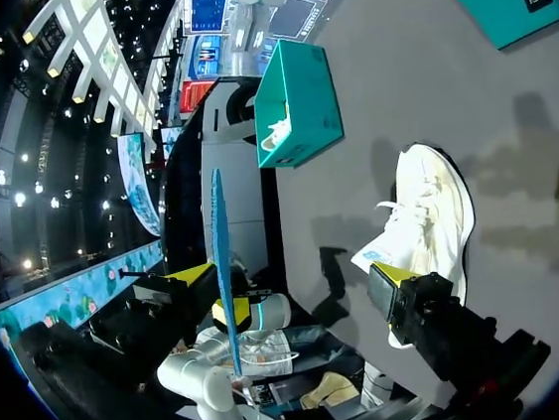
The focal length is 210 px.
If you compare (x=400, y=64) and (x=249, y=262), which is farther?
(x=249, y=262)

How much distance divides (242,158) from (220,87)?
116.7 cm

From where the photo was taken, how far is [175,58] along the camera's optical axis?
19.334 feet

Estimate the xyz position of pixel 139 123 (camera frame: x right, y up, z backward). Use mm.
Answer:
(-4995, 2867, -5750)

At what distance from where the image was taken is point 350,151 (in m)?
0.460

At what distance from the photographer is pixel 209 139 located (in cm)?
258.9

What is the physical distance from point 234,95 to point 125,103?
5.689m

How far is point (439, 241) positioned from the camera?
0.197 meters

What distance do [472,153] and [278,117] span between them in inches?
28.38

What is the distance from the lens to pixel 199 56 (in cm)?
566.0

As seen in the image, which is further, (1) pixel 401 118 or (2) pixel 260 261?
(2) pixel 260 261

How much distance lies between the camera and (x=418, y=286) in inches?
2.38

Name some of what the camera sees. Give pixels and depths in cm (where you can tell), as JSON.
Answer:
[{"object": "shoe", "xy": [423, 220], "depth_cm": 20.7}, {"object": "insole", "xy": [220, 261]}]

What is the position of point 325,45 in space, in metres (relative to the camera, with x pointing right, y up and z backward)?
(0.127, 0.477, -0.465)

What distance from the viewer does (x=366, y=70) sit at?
13.61 inches

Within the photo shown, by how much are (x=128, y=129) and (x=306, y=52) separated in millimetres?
7780

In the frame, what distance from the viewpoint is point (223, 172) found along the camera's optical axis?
262.6 centimetres
